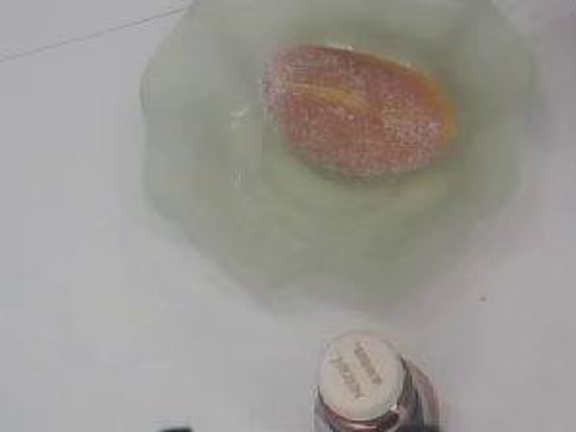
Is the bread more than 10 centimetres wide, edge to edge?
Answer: No.
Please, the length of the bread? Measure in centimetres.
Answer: 11.0 centimetres.
